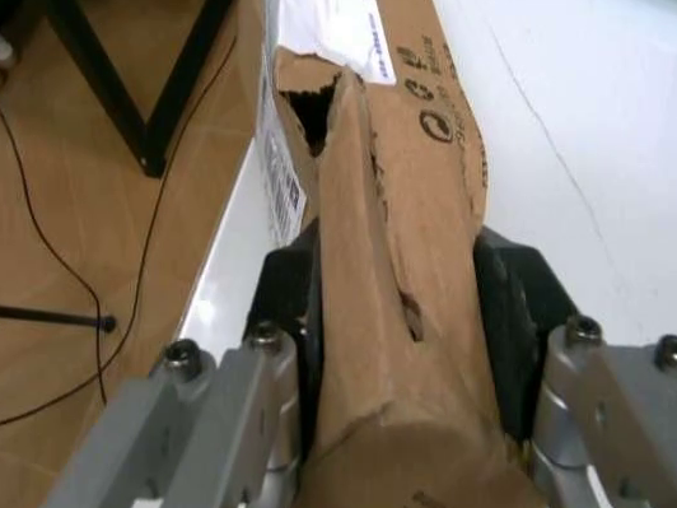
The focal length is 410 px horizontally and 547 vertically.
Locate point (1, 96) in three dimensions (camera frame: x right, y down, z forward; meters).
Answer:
(-1.211, -0.426, 1.495)

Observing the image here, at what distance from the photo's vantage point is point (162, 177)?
4.131ft

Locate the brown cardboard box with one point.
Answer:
(378, 206)

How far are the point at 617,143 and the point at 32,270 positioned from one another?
1413 millimetres

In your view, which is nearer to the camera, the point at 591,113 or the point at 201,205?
the point at 591,113

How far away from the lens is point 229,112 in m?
1.327

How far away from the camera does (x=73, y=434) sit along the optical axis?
990mm

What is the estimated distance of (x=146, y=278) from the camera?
1132 mm

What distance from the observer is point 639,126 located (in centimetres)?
19.5

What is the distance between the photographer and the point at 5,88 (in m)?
1.506

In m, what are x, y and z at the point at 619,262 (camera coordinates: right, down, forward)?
(0.119, 0.003, 0.171)

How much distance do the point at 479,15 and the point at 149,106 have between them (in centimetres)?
138.1

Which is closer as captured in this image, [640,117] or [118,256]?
[640,117]

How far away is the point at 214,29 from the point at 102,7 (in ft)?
1.812

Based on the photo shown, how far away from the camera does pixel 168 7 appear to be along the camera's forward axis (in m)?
1.583

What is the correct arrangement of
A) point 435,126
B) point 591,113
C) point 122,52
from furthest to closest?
point 122,52 → point 591,113 → point 435,126

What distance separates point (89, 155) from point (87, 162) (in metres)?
0.019

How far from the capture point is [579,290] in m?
0.168
